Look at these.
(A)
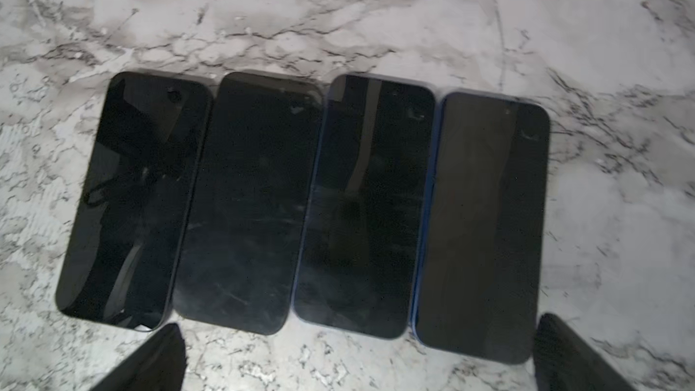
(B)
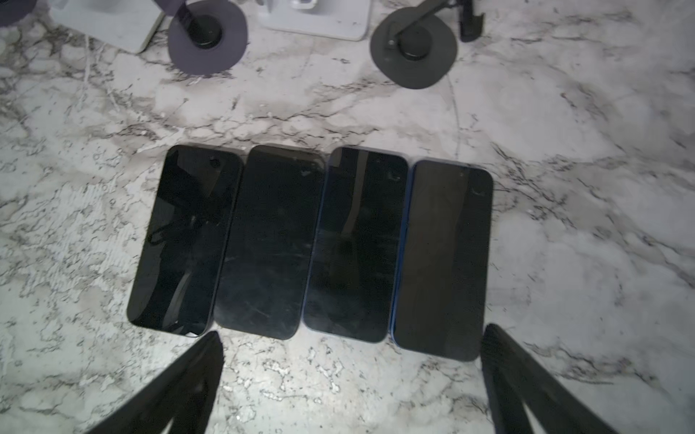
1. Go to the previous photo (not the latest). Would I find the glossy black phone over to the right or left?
left
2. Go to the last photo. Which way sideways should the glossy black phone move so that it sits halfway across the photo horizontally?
right
